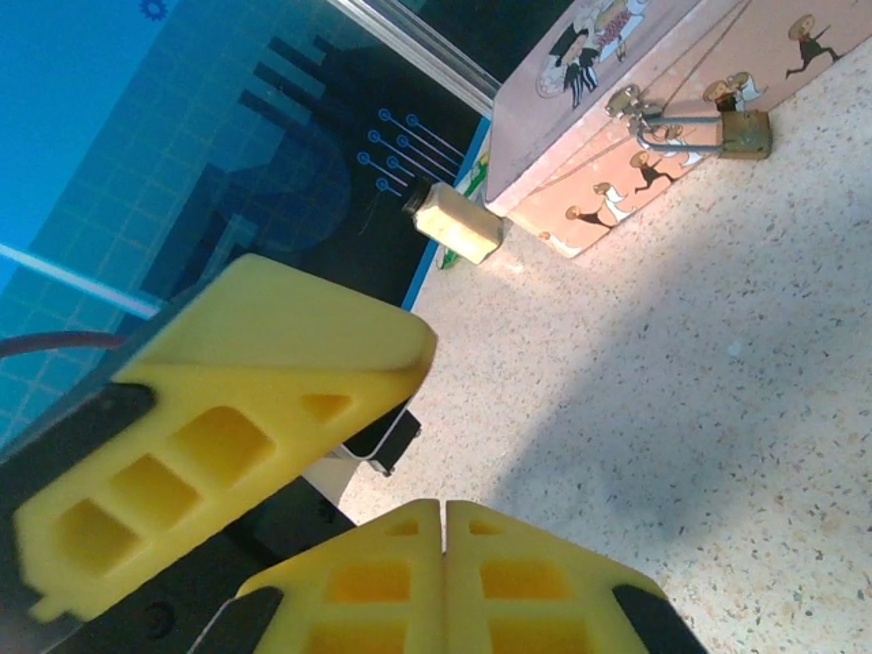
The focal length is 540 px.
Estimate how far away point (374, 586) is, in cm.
7.2
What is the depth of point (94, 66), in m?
0.602
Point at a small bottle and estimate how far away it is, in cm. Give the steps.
Location: (443, 214)
Endpoints: (407, 192), (497, 246)
Size in pixels = sqrt((497 - 407)^2 + (246 - 192)^2) = 105 px
Real size: about 10.7 cm
Distance from the camera = focal length * real size / size in pixels = 540 * 10.7 / 105 = 55.0 cm
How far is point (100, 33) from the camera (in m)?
0.605
